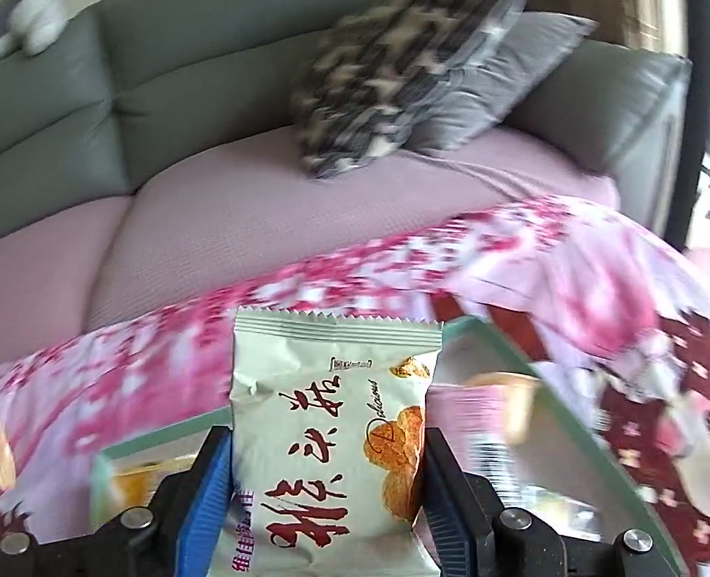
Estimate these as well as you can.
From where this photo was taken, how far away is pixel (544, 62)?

57.1 cm

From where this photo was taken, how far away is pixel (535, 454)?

23.0 cm

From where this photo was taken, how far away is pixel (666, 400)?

23.8 cm

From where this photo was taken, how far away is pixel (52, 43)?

73.4 cm

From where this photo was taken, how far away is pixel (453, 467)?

9.3 cm

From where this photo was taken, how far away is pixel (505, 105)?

59.6 cm

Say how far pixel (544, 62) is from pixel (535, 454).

60.4 cm

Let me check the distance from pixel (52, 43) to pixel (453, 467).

118.4 cm

